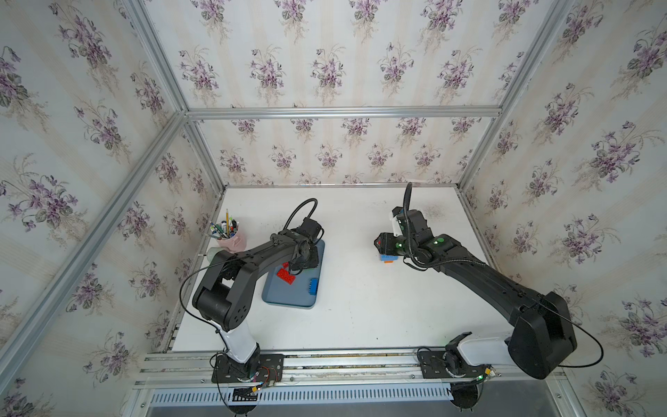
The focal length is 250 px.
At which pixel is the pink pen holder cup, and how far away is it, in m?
(230, 243), 0.927 m
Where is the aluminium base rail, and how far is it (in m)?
(379, 380), 0.734 m
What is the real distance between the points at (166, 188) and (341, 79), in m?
0.735
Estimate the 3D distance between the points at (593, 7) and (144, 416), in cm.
160.8
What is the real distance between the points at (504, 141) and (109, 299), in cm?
138.9
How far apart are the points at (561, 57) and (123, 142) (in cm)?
129.2
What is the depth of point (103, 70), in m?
0.643
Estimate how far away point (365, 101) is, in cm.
98.2
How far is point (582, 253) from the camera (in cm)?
70.1
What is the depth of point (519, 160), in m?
0.926
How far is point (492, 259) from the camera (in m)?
1.045
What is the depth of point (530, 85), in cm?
86.8
